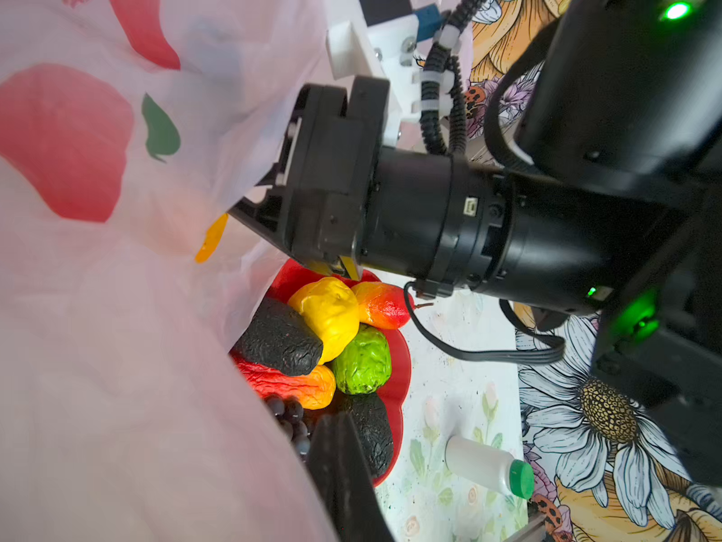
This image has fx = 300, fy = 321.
nearer the camera? the spot at (650, 337) or the spot at (418, 523)
The spot at (650, 337).
The green cap @ (522, 480) — depth?
~425 millimeters.
How do the spot at (534, 156) and the spot at (335, 371) compare, which is closer to the camera?
The spot at (534, 156).
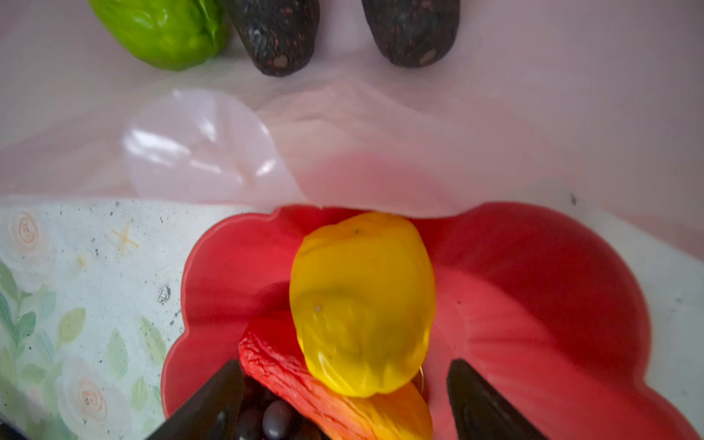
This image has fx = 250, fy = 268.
nearer the camera? the yellow fruit @ (362, 304) or the red-orange fruit @ (304, 380)
The yellow fruit.
The spot at (579, 413) — depth?
~106 millimeters.
How do the spot at (246, 300) and the spot at (551, 380) compare, which is closer to the camera?
The spot at (551, 380).
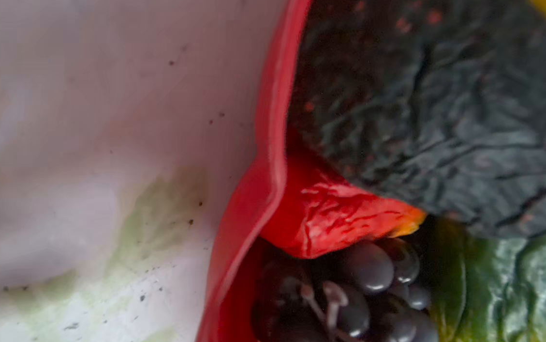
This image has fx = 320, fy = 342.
nearer the camera? the spot at (216, 195) or the spot at (71, 299)
The spot at (71, 299).
The spot at (62, 265) — depth?
~88 millimeters.
How do the spot at (493, 291) and the spot at (319, 303) compare, which is closer to the camera?
The spot at (319, 303).
